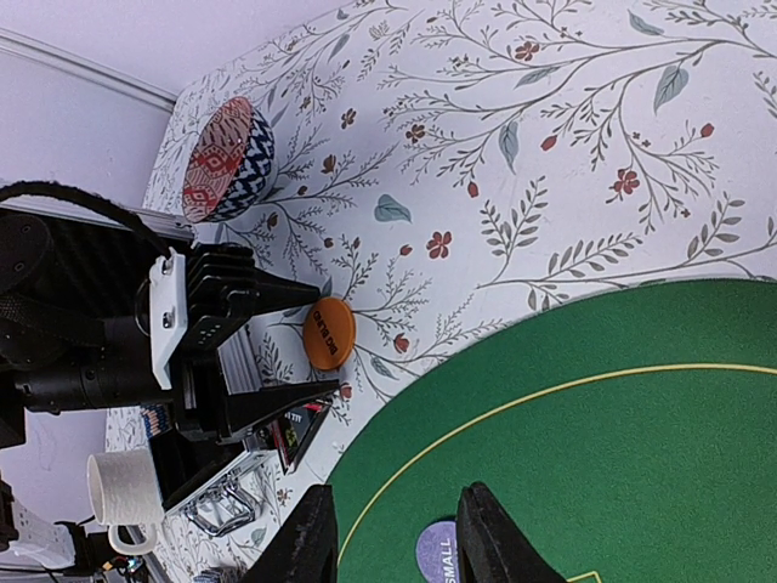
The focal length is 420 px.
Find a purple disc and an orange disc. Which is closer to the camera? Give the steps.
Purple disc: at (435, 549), depth ≈ 19.3 cm
Orange disc: at (330, 322), depth ≈ 27.5 cm
Depths: 19.3 < 27.5
Closer: purple disc
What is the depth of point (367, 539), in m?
0.226
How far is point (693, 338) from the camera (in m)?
0.141
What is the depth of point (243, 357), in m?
0.315
